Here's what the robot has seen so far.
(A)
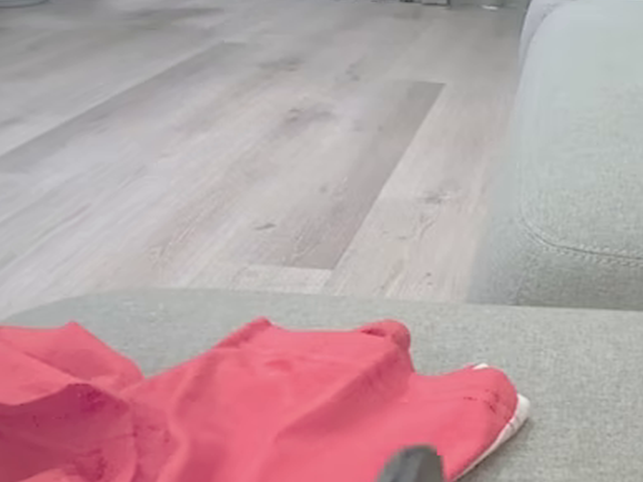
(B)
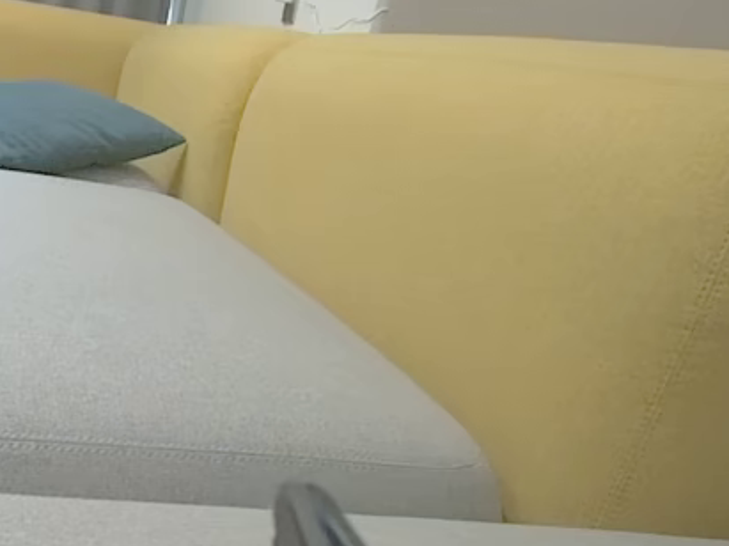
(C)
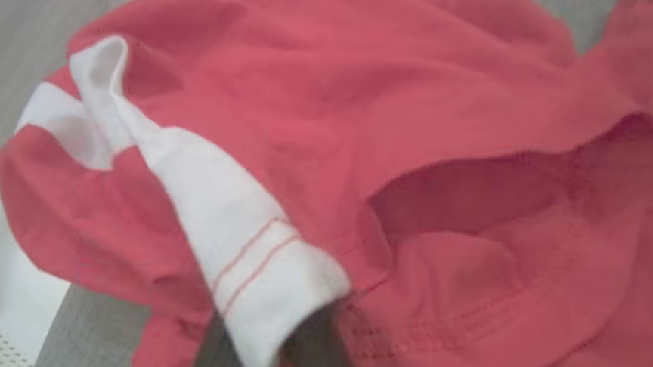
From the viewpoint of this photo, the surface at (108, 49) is 11 cm away.
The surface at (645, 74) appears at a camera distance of 11 cm.
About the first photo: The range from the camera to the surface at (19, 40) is 282 cm.
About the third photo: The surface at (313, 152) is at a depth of 11 cm.
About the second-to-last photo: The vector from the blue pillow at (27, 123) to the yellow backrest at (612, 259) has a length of 120 cm.
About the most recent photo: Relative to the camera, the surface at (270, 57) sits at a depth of 13 cm.
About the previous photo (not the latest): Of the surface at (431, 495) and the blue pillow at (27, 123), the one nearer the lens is the surface at (431, 495).
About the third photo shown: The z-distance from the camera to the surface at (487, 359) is 8 cm.
